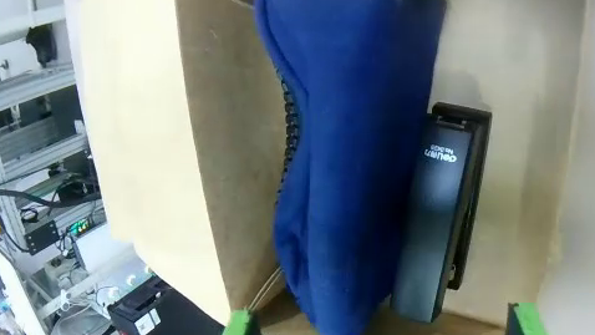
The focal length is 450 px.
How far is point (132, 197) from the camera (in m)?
0.323
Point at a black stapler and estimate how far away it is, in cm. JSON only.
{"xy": [441, 212], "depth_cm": 20.8}
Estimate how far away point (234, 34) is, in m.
0.231
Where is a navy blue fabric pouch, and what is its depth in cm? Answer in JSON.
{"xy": [349, 118], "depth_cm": 17.7}
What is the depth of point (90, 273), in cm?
178.5
